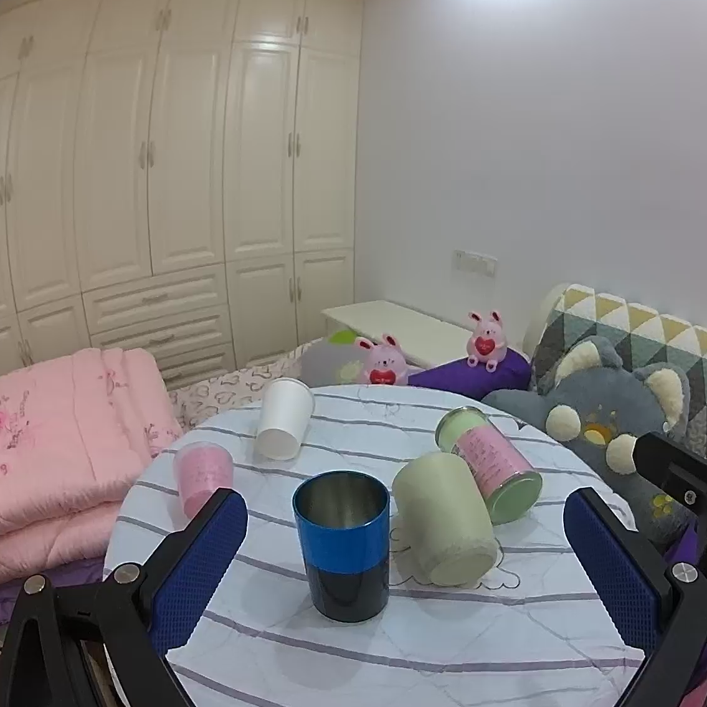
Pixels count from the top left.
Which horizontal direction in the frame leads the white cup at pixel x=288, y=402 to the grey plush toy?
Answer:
Right.
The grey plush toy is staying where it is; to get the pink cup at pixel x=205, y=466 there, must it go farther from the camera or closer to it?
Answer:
Farther.
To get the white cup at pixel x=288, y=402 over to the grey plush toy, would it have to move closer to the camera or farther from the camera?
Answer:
Farther.
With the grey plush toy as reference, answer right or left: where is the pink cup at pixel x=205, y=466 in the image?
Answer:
Left.
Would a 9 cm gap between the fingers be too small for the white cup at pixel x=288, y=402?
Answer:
No.
